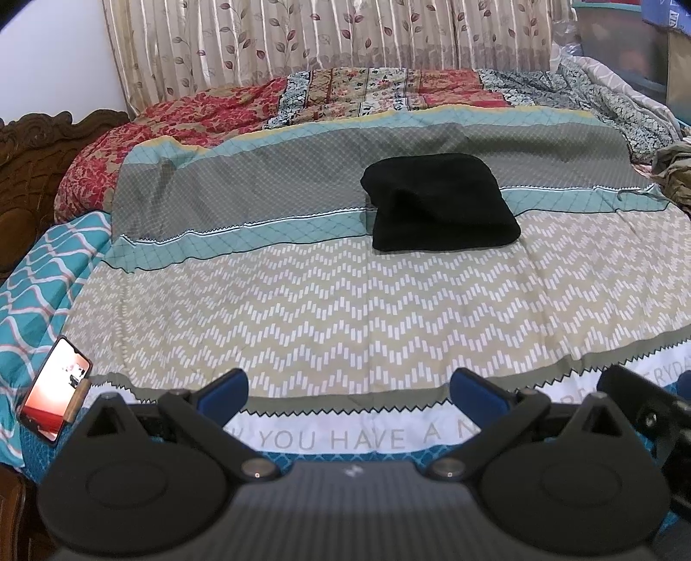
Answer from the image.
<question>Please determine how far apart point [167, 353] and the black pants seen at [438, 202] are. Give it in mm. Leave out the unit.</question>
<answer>376</answer>
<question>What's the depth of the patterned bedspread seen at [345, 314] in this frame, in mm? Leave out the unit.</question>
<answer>342</answer>
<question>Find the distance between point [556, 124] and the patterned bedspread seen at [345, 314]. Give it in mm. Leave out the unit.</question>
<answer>589</answer>
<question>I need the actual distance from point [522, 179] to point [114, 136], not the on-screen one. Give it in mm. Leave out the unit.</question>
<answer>1106</answer>
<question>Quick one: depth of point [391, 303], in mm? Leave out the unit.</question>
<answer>338</answer>
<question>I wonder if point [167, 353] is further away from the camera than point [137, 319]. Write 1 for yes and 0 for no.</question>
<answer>0</answer>
